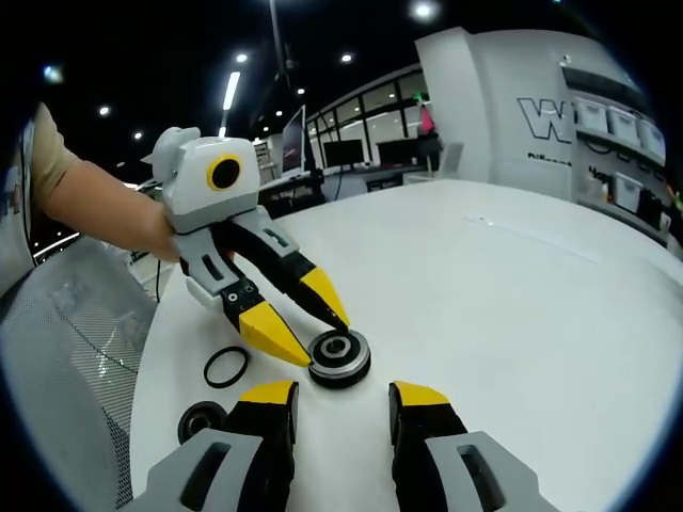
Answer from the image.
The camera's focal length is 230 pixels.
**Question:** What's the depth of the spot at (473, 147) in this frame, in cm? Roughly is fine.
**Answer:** Depth: 165 cm.

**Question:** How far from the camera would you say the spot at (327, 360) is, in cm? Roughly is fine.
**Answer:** Around 13 cm.

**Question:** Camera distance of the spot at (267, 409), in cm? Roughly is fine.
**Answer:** 8 cm.

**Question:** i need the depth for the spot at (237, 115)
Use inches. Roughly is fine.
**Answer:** 122 in, roughly.

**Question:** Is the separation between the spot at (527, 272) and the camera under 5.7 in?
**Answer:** No.

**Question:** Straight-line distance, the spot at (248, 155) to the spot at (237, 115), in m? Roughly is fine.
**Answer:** 4.48 m

